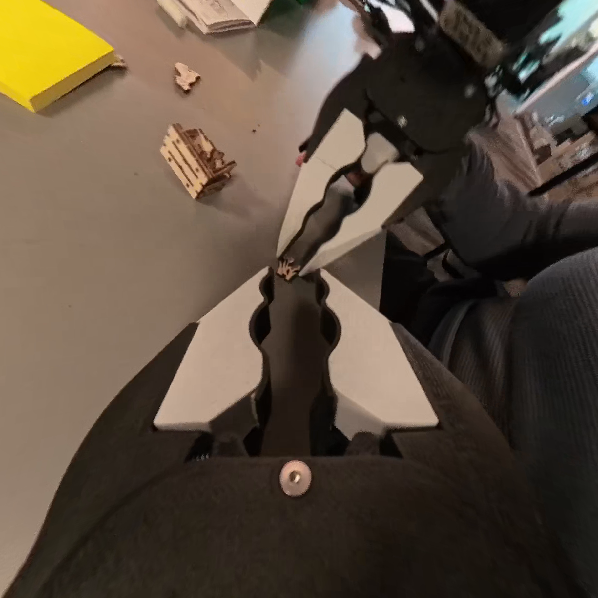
<question>Quick one: how much further out is the spot at 190,300 than the spot at 12,387? (in inches) Roughly is fine.</question>
<answer>2 inches.</answer>
<question>i need the depth for the instruction booklet at 222,7
(in inches) Roughly is fine.</question>
<answer>11 inches.</answer>
<question>Report the depth value at the partly built wooden box-like model at 196,160. (in inches) Roughly is fine.</question>
<answer>6 inches.</answer>
<question>Out of the spot at 79,143 and the spot at 430,475, which is closer in?</question>
<answer>The spot at 430,475.</answer>
<question>between the spot at 582,384 and the spot at 527,236 which is further from camera</question>
<answer>The spot at 527,236.</answer>
<question>i need the depth for the yellow box at 34,45
(in inches) Roughly is fine.</question>
<answer>6 inches.</answer>
<question>How far off is the spot at 531,98 from whoever took this picture? (in inches) Roughly is fine.</question>
<answer>189 inches.</answer>
